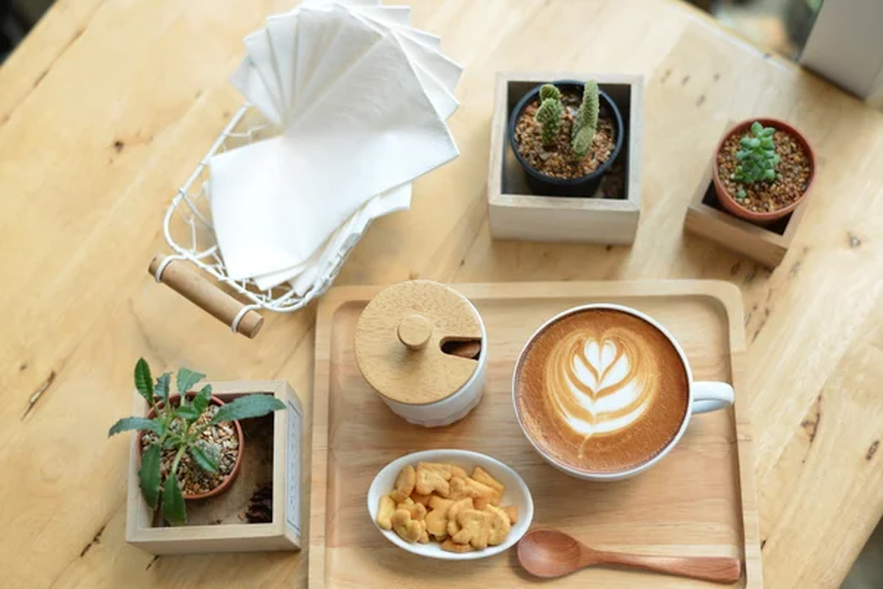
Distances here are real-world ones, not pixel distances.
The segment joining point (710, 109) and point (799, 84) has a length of 6.1 centimetres.
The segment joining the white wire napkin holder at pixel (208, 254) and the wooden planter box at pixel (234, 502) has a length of 16.0 centimetres.
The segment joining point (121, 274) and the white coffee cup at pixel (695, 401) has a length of 38.5 centimetres.
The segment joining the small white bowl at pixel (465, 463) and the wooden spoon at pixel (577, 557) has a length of 8.8 centimetres.
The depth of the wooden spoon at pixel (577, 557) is 90.5 centimetres.
